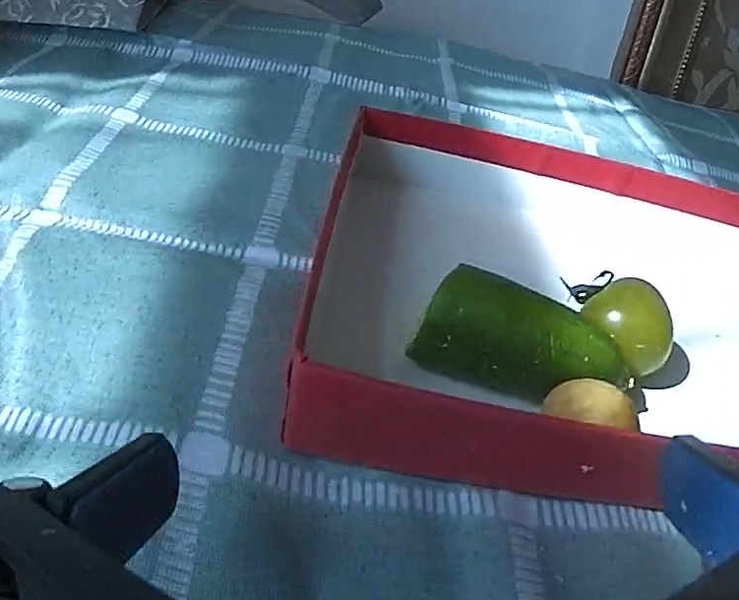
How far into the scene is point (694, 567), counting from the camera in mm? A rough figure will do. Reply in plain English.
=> Its depth is about 190 mm.
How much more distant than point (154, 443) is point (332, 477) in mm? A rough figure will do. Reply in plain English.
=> Estimated 68 mm.
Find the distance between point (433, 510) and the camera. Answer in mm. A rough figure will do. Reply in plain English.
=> Point (433, 510) sits about 195 mm away.
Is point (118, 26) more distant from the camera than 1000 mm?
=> Nope
